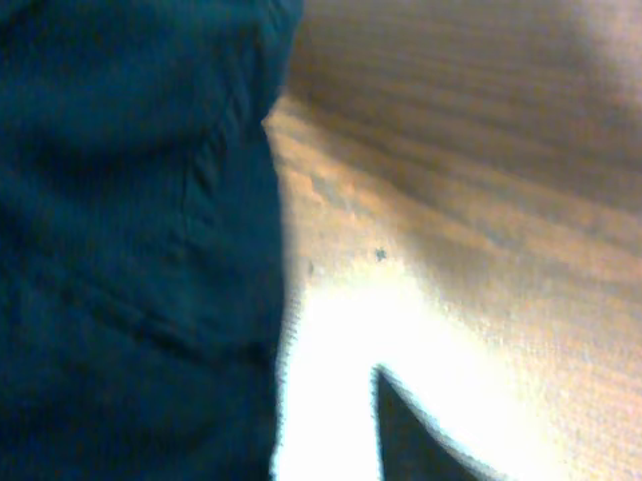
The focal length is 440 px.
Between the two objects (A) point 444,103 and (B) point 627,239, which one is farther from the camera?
(A) point 444,103

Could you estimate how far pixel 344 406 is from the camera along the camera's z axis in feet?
0.712

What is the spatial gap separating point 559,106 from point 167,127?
0.678 ft

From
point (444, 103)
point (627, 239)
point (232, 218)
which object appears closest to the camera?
point (627, 239)

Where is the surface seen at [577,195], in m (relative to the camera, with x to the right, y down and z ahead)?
(0.112, -0.020, 0.192)

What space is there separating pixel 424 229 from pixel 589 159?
76 mm

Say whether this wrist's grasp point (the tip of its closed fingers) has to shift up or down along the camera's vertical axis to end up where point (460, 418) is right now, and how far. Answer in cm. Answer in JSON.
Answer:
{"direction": "down", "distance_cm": 4.7}

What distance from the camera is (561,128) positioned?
197 millimetres

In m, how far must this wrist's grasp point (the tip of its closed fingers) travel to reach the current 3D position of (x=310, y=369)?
0.134

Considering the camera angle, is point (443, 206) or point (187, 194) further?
point (187, 194)

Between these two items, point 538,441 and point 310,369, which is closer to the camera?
point 538,441

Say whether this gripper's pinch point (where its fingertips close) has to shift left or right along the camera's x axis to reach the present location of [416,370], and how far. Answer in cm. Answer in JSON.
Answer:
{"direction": "right", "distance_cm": 4.8}

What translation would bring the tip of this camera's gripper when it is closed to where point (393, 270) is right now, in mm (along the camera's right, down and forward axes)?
(39, -20, 121)

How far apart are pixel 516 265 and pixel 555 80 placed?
0.284 feet

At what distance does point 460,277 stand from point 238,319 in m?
0.117

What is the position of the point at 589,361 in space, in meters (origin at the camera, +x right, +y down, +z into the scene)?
(0.112, 0.051, 0.184)

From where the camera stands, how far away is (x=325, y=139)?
23.6 centimetres

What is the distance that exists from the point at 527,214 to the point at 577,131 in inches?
1.66

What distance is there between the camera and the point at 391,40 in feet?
0.751

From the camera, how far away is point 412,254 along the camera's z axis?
214 millimetres

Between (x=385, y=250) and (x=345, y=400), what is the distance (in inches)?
3.05

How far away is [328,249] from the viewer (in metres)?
0.229

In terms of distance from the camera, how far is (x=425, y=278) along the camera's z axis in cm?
21.0

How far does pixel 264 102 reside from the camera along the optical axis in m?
0.251

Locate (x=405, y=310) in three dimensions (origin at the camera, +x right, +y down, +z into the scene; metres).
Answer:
(0.041, 0.034, 0.212)

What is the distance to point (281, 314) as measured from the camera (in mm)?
231

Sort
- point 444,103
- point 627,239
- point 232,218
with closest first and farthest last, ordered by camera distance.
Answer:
point 627,239 → point 444,103 → point 232,218
